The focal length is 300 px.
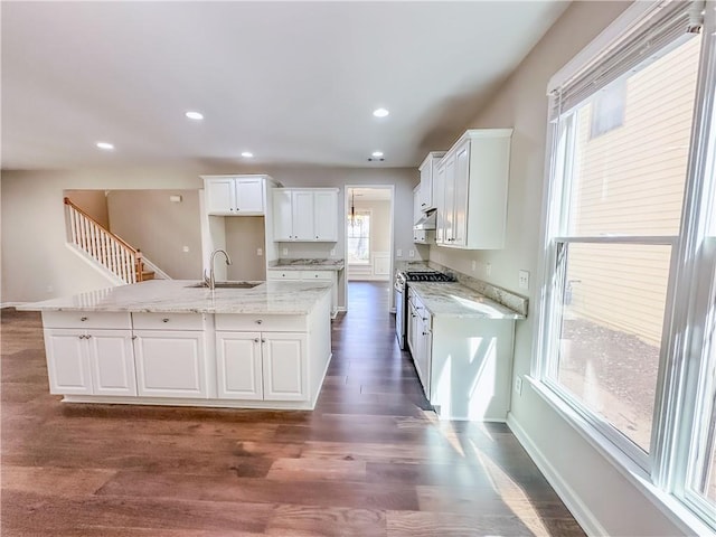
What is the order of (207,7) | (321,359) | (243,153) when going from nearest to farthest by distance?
(207,7), (321,359), (243,153)

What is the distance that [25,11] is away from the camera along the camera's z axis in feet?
5.55

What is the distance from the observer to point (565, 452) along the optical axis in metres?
1.65

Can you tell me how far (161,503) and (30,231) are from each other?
6847mm

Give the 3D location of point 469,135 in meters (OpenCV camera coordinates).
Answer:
(0.88, -1.05, 2.37)

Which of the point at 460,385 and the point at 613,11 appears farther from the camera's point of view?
the point at 460,385

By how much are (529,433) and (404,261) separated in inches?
150

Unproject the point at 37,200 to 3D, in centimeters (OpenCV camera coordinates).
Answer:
(-601, -127, 564)

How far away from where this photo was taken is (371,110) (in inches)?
118

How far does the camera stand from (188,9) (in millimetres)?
1671

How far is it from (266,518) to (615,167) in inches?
97.0

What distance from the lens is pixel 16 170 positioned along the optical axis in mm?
5574

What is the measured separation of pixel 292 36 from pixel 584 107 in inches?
69.7

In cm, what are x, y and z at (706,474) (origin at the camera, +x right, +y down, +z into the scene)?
(118, 70, 102)

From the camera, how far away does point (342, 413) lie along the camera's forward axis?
2459mm

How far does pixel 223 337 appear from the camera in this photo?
2430 millimetres

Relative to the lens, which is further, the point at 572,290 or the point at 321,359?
the point at 321,359

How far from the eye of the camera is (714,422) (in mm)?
1005

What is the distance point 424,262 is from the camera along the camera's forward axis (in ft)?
18.3

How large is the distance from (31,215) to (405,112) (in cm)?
714

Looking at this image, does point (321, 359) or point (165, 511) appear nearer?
point (165, 511)

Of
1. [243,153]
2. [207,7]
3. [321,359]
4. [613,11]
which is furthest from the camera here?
[243,153]

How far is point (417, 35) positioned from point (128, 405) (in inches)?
141
